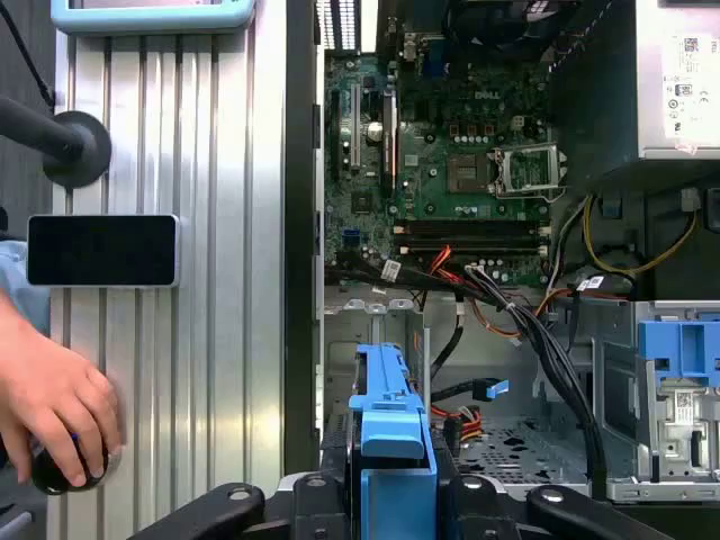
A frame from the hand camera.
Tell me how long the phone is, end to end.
~16.7cm
